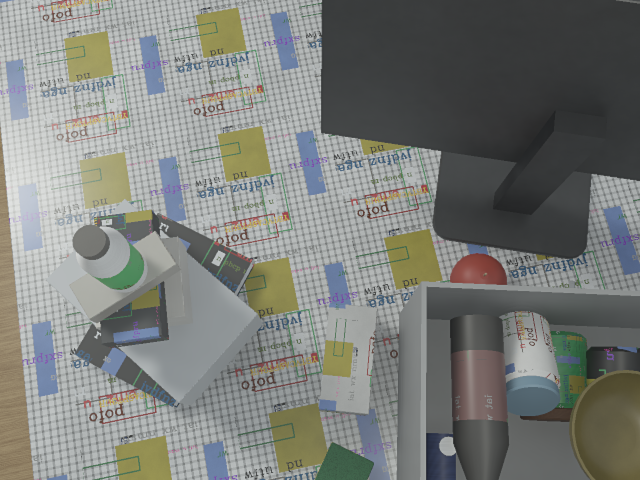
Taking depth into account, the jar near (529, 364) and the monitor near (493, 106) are 0.291 m apart.
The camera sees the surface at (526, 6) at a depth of 0.592 m.
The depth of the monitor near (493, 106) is 0.768 m.
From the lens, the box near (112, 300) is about 0.738 m away.
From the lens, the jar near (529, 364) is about 0.788 m away.
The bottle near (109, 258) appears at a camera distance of 0.649 m.
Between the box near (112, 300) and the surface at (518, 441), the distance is 0.555 m.
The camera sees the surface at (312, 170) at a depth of 1.030 m.
